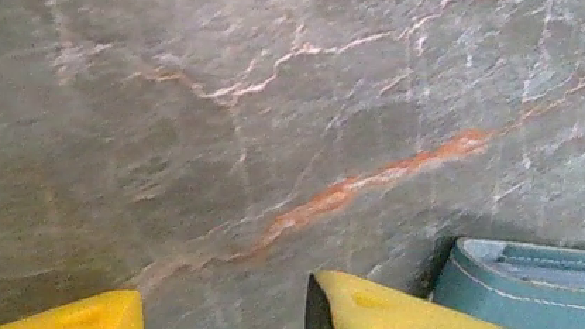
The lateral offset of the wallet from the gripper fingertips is 7.5 cm to the right.
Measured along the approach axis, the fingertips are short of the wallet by 2.1 cm.
